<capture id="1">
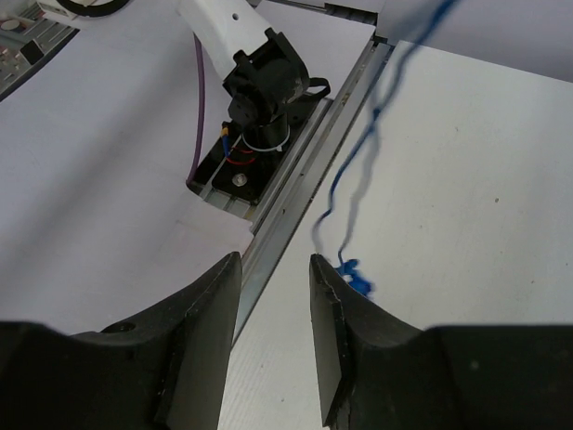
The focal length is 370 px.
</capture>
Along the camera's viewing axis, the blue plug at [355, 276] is 40.6 centimetres out.
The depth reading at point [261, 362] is 36.8 centimetres.
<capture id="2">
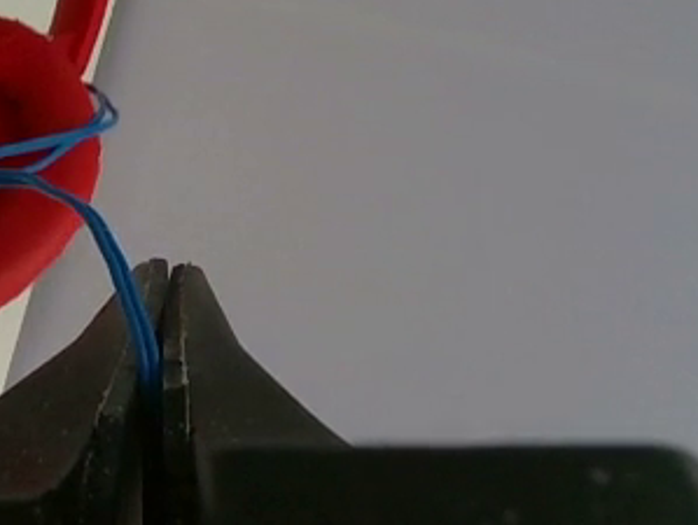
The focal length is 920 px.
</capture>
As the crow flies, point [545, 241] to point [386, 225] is 11.5 centimetres.
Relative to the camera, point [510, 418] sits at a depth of 70.0 centimetres.
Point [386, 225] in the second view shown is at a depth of 71.4 centimetres.
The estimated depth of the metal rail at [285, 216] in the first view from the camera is 45.8 centimetres.
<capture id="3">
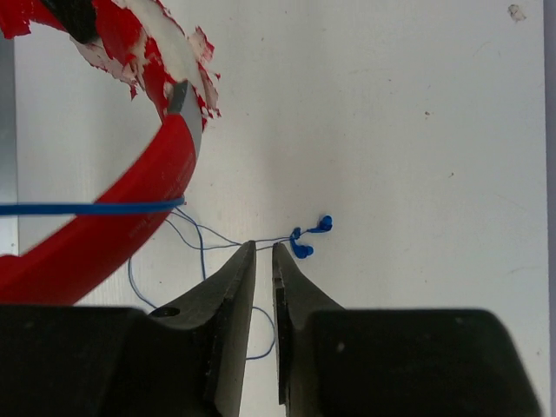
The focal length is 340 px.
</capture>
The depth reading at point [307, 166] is 42.3 centimetres.
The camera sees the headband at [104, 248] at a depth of 8.7 centimetres.
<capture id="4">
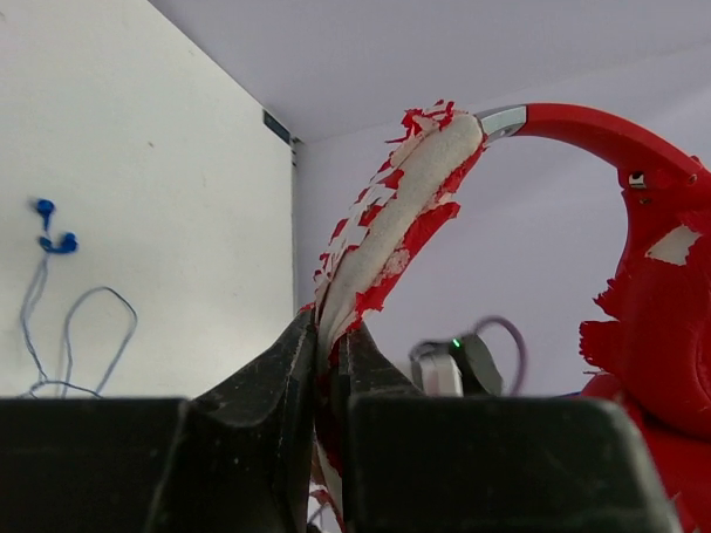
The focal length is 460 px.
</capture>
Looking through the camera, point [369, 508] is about 2.9 centimetres away.
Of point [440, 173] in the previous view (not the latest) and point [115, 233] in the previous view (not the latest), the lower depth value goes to point [115, 233] in the previous view (not the latest).
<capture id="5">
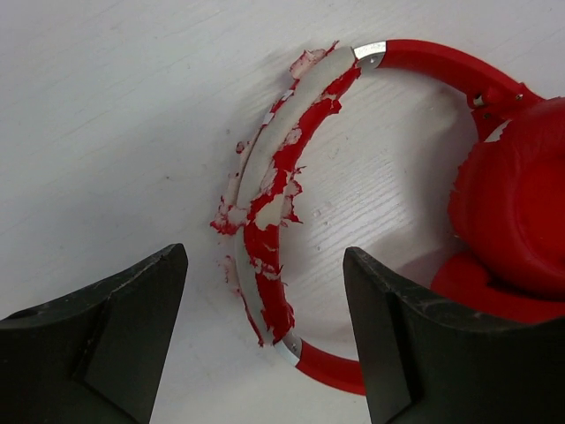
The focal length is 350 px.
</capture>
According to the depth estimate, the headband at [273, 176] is 14.5 centimetres from the camera.
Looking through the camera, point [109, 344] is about 8.4 centimetres away.
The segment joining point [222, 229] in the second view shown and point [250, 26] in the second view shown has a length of 16.9 centimetres.
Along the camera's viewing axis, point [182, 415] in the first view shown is 7.4 centimetres out.
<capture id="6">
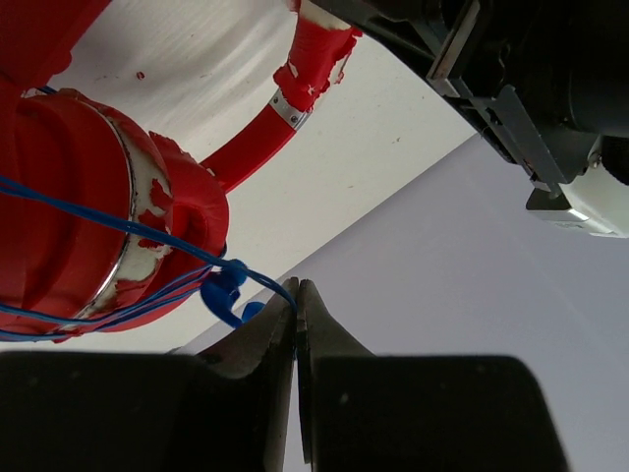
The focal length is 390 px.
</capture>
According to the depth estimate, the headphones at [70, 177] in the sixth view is 10.3 centimetres from the camera.
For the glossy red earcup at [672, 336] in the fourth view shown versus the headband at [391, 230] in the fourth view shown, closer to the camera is the headband.
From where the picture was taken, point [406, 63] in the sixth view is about 15.5 centimetres away.
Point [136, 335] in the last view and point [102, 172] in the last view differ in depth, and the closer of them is point [102, 172] in the last view.
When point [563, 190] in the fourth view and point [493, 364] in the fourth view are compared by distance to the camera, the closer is point [493, 364] in the fourth view.
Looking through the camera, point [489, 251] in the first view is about 41.1 centimetres away.
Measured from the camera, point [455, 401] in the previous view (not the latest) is 6.1 centimetres away.
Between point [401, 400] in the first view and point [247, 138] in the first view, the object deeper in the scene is point [247, 138] in the first view.
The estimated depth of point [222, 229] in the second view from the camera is 74.9 centimetres.
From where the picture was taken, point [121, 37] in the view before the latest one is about 15.5 centimetres away.
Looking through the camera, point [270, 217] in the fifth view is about 14.8 centimetres away.
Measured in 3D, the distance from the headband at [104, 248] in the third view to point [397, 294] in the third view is 42.9 centimetres.
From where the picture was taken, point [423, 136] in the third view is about 46.0 centimetres away.
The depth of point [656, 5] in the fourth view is 70.4 centimetres.
